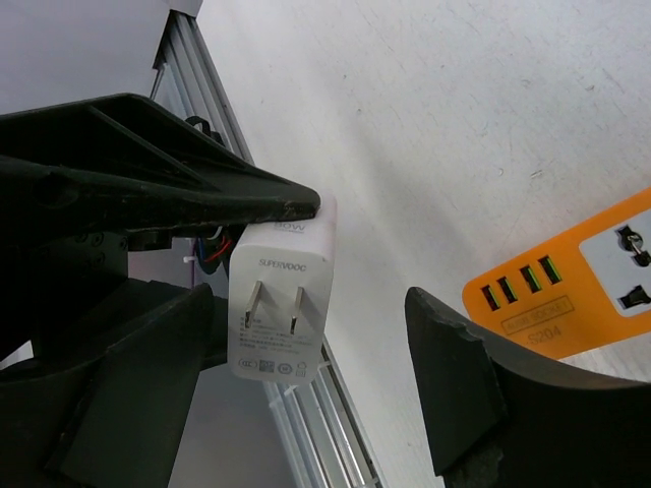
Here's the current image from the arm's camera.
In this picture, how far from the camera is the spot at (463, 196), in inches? 9 inches
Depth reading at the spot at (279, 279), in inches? 5 inches
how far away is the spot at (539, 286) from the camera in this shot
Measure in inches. 7 inches
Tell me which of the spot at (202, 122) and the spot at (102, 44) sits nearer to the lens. the spot at (202, 122)
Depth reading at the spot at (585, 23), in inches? 7 inches
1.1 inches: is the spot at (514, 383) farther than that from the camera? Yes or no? yes
